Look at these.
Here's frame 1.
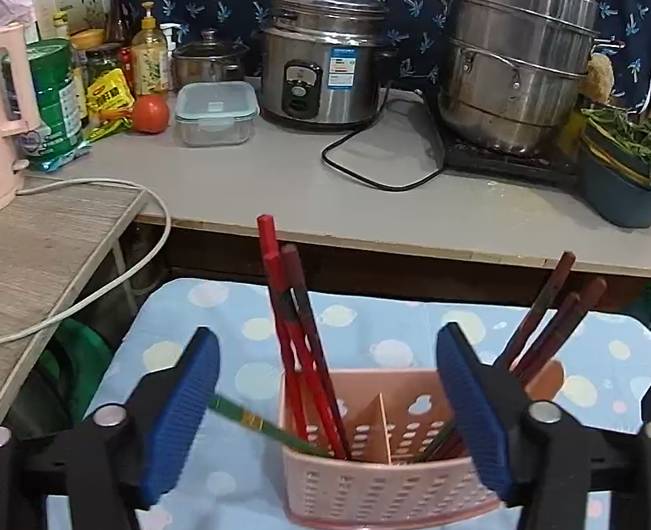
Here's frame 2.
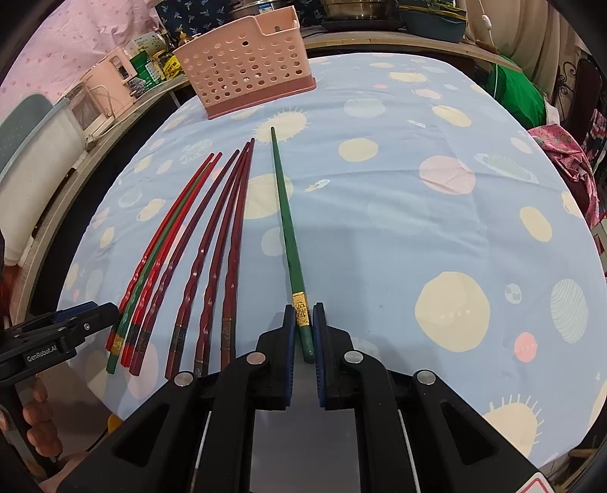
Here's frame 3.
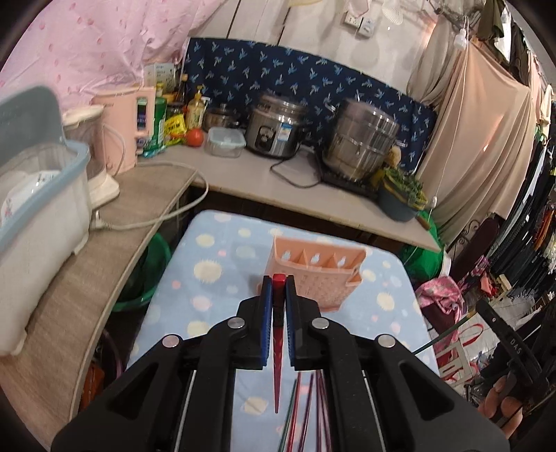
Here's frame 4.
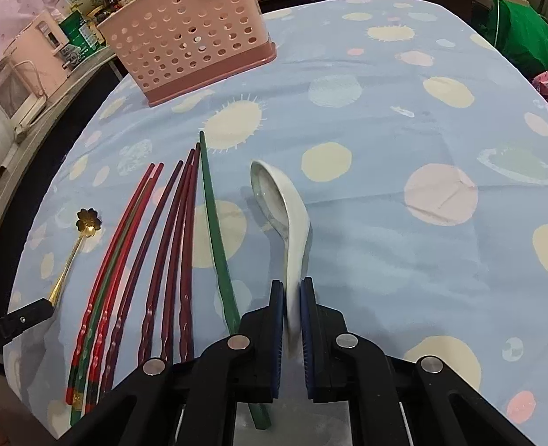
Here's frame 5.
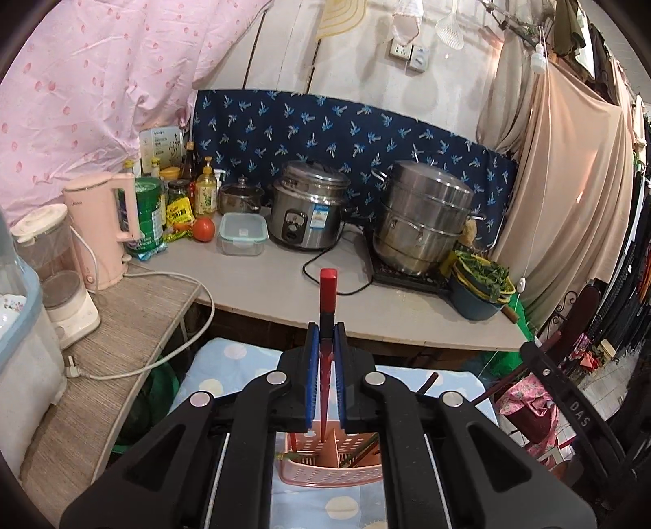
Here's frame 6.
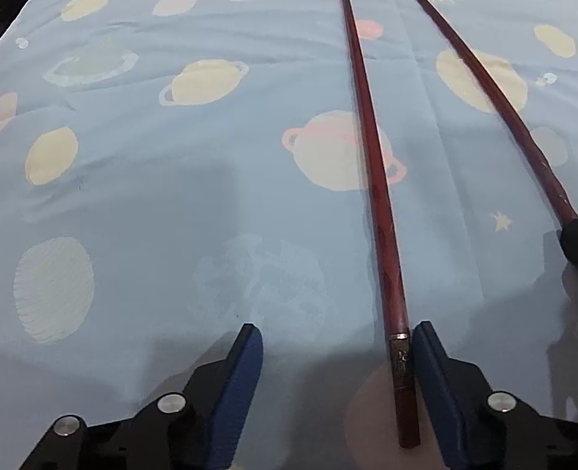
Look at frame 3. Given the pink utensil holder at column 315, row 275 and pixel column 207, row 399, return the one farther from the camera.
the pink utensil holder at column 315, row 275
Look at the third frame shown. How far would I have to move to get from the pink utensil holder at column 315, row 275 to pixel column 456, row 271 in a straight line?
around 1425 mm
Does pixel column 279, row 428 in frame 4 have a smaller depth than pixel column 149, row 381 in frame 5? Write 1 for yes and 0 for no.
1
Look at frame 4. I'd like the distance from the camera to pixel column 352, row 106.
around 201 mm
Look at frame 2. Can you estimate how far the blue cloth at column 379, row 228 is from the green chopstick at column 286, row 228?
around 62 mm
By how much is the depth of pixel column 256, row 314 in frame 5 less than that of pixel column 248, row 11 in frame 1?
348 mm
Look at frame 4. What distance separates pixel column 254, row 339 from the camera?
around 77 mm
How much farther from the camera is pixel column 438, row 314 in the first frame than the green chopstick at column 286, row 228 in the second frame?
325 mm
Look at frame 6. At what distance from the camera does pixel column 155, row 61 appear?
around 184 mm
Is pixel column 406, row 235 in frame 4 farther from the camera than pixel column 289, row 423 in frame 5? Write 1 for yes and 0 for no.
1
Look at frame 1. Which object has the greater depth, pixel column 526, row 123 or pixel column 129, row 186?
pixel column 526, row 123
